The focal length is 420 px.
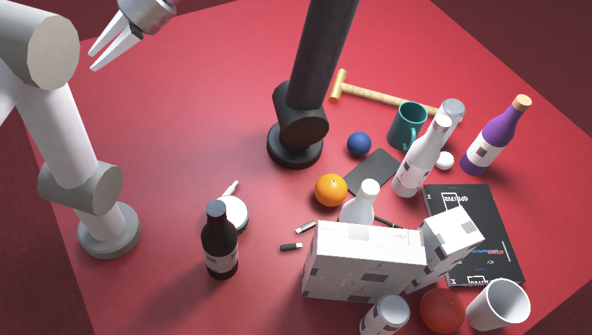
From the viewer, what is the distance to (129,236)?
0.788 meters

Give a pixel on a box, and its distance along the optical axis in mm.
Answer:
(361, 262), 636 mm

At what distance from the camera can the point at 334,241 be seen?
2.093 ft

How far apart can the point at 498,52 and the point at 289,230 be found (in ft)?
7.558

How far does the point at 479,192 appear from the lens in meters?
0.946

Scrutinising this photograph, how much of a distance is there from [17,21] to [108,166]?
27.1cm

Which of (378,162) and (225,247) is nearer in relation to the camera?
(225,247)

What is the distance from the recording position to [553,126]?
3.668 ft

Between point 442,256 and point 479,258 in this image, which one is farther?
point 479,258

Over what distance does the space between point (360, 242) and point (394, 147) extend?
0.433m

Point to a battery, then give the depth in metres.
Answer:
[231,188], 0.893 metres

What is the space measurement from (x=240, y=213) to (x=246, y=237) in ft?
0.168

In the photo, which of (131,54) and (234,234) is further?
(131,54)

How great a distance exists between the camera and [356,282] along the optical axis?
709 mm

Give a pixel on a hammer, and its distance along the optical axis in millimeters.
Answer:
(368, 94), 1083 millimeters

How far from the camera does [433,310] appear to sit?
0.739 metres

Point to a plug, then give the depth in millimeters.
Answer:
[290, 246], 834 millimeters

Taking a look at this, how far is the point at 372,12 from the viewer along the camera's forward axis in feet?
4.332

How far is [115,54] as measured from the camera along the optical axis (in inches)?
24.84

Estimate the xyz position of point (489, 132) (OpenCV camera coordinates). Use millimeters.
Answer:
(412, -75, 891)

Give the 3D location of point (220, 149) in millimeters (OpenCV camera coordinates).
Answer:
(-175, -43, 965)
